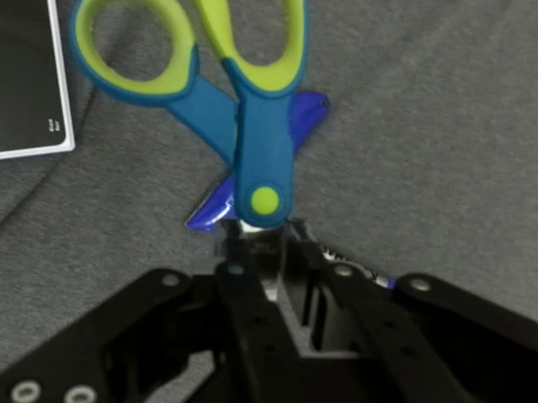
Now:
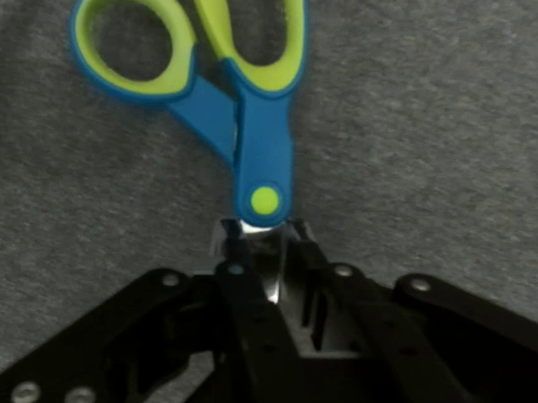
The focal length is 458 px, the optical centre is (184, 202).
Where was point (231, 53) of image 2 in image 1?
moved
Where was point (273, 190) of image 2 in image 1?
moved
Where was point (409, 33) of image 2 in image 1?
hidden
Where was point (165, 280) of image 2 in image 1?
on the gripper
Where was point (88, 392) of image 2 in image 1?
on the gripper
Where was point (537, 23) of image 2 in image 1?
hidden
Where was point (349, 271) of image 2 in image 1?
on the gripper
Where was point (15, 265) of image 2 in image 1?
out of view
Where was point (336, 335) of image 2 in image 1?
on the gripper
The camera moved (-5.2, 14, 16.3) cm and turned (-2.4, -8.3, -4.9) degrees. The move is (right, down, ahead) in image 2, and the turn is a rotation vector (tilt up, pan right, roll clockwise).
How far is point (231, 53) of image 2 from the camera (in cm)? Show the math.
In image 1: it moved, so can't triangulate
Estimated depth ≈ 15.9 cm
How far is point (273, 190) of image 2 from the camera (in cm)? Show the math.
In image 1: it moved, so can't triangulate
Estimated depth ≈ 15.8 cm
